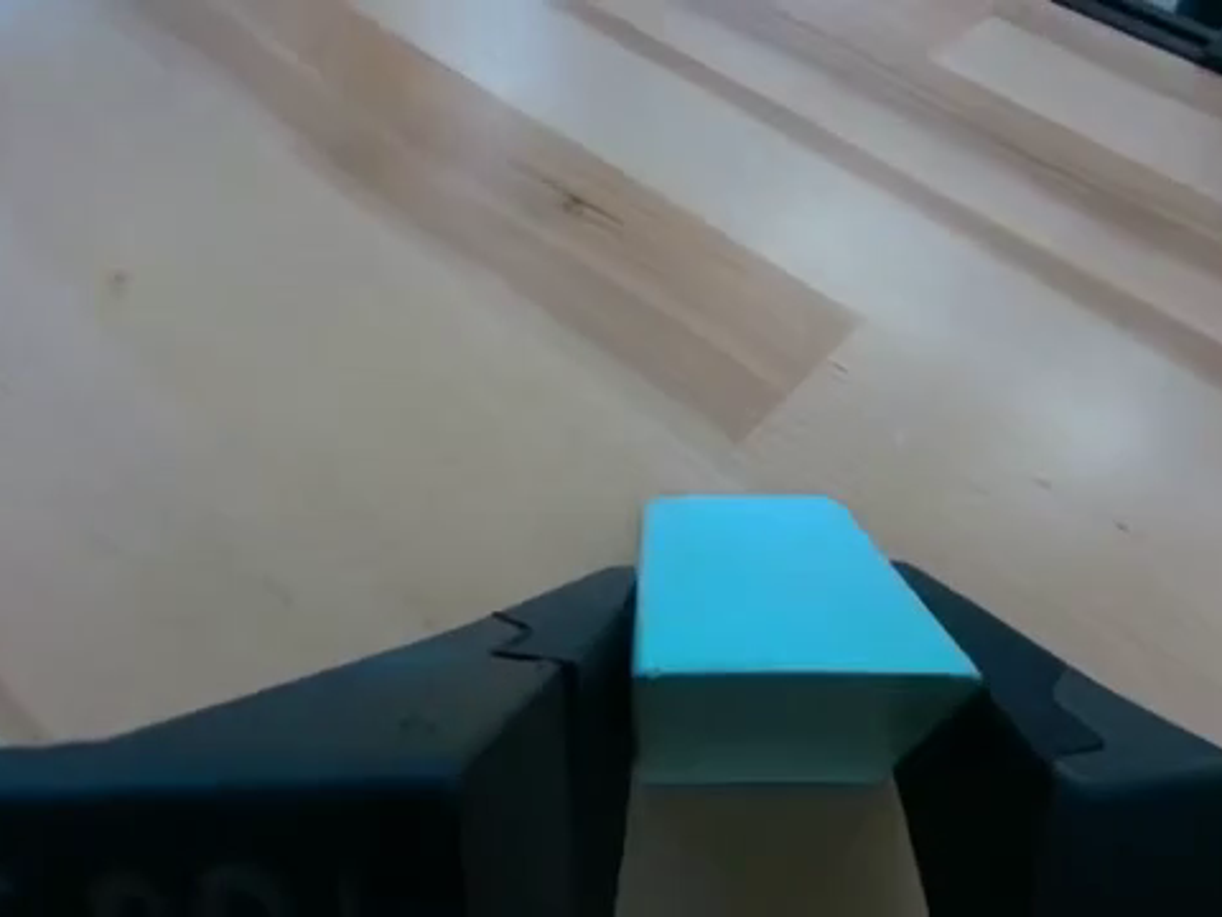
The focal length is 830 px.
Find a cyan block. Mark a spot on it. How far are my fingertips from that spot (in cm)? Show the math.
Where the fingertips would meet: at (749, 610), depth ≈ 11.0 cm
Cyan block: at (803, 671), depth ≈ 7.0 cm
Ahead = object depth - fingertip depth = 7.0 - 11.0 = -4.0 cm
Right of the fingertips ≈ 0.1 cm
Down from the fingertips ≈ -0.2 cm
Distance = √(ahead² + right² + down²) = √((-4.0)² + 0.1² + (-0.2)²) = 4.0 cm
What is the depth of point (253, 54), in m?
0.175
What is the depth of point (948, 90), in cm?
18.7
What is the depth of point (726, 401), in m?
0.132
